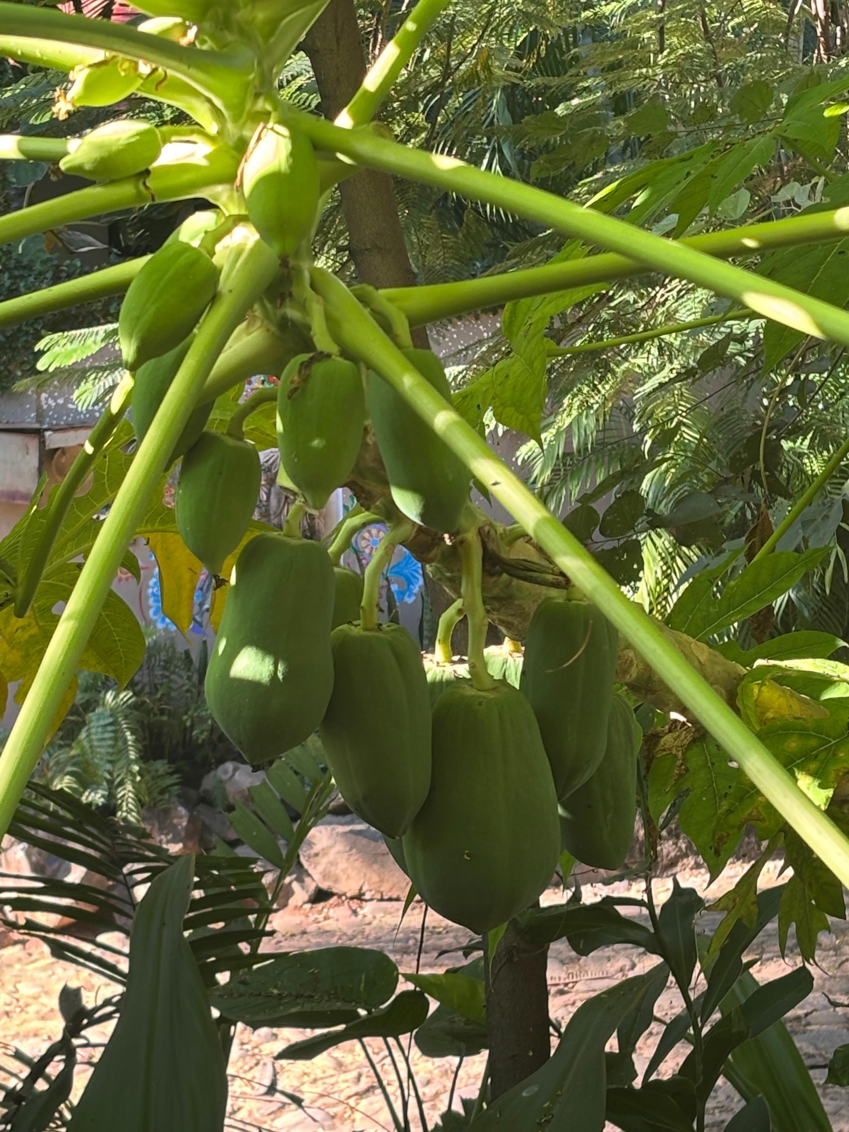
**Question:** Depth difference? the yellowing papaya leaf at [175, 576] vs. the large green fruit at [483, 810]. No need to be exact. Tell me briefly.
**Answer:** Around 0.6 m deeper.

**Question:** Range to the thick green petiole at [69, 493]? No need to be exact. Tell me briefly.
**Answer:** The thick green petiole at [69, 493] sits about 1.4 m away.

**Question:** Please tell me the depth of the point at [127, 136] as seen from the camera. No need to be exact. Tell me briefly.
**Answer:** Close to 1.2 m.

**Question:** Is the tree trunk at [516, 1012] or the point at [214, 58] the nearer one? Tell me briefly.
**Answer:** The point at [214, 58] sits closer.

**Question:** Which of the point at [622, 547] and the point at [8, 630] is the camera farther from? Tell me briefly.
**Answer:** The point at [622, 547] lies farther out.

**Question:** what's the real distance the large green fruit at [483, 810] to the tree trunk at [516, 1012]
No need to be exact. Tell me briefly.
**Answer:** Around 0.7 m.

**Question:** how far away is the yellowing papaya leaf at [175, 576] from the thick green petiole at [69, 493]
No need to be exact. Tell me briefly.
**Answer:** It comes to 0.4 m.

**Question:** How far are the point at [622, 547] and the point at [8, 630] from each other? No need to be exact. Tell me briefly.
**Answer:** My estimate is 0.7 m.

